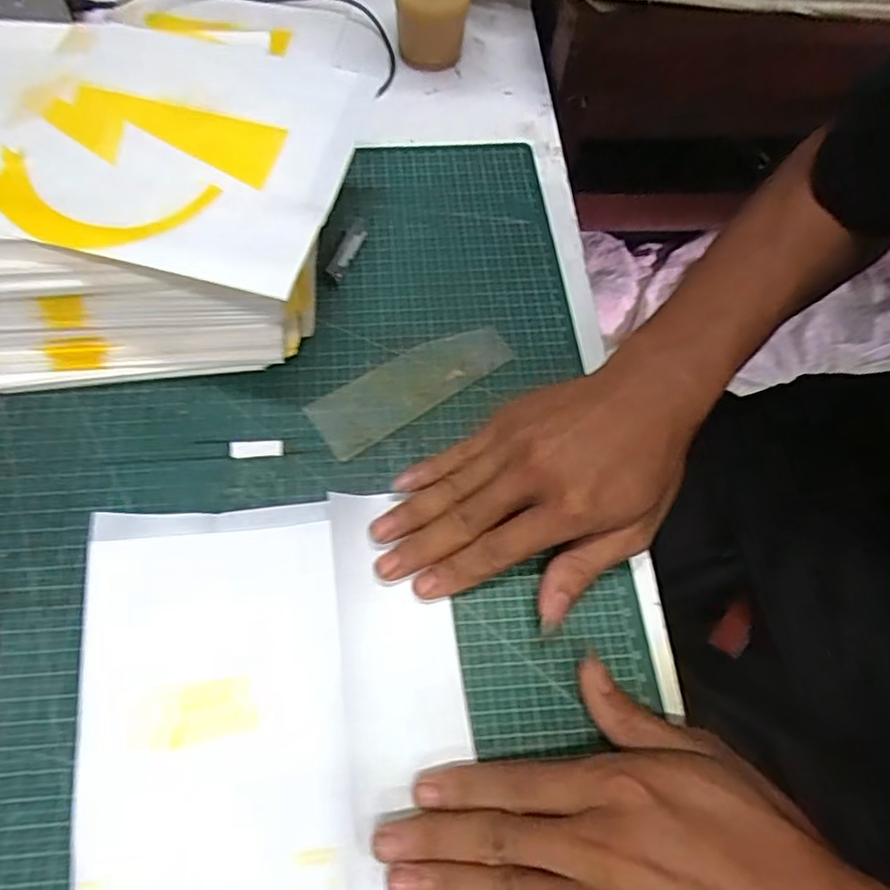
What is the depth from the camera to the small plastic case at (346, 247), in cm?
42.1
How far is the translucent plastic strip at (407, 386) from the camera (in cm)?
38.1
